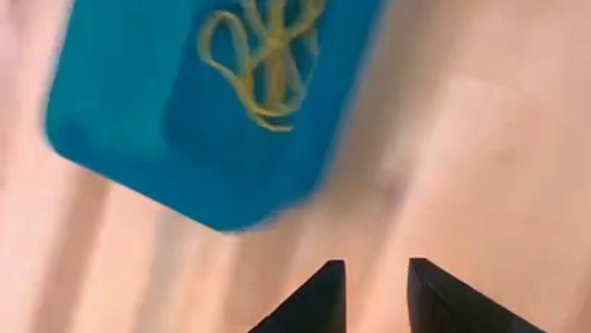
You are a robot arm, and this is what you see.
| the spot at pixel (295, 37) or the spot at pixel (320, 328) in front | The spot at pixel (320, 328) |
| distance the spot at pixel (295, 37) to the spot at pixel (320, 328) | 188 mm |
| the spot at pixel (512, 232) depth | 194 mm |
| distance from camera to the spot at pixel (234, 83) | 250 mm |
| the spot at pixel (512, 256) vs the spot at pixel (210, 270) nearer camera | The spot at pixel (512, 256) |
